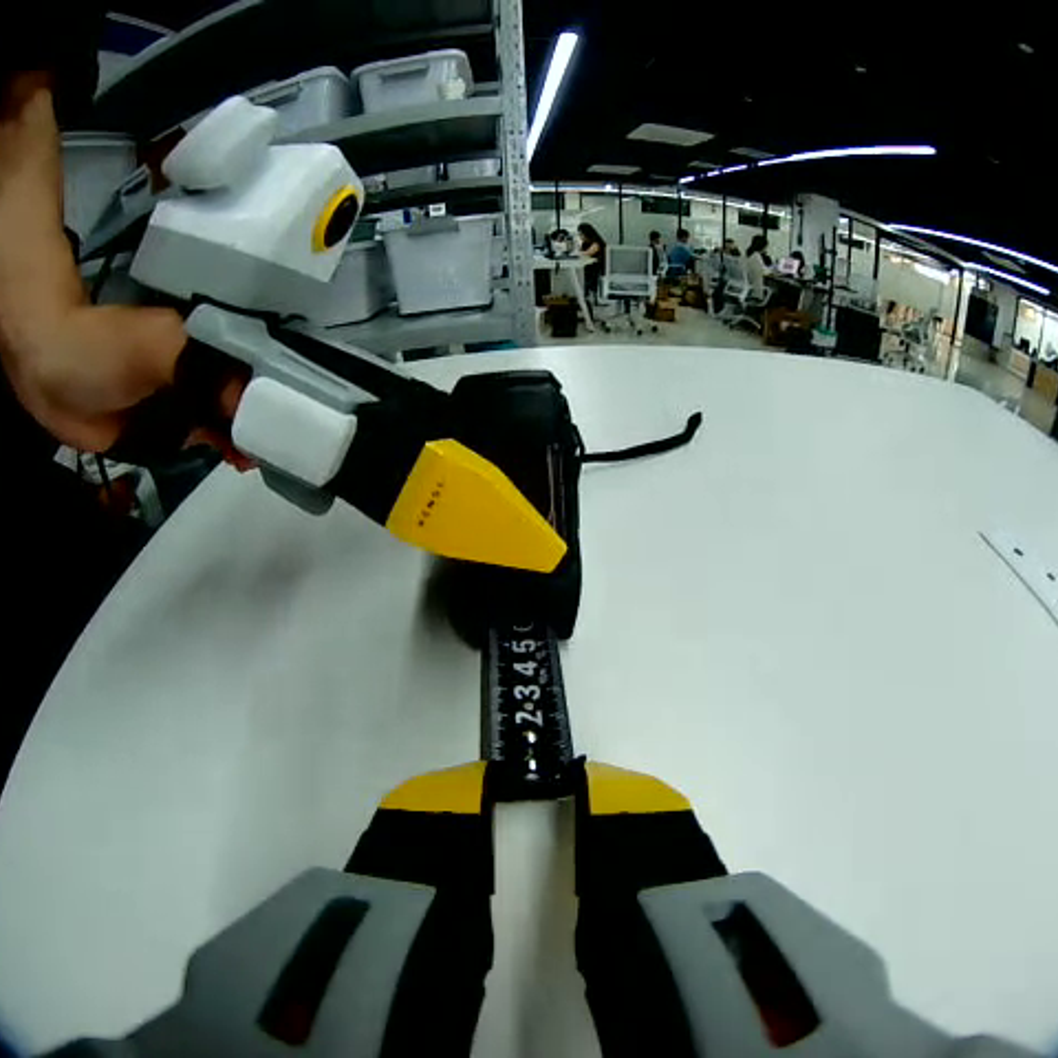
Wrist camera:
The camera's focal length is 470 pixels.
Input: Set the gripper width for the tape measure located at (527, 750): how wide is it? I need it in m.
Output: 0.025 m
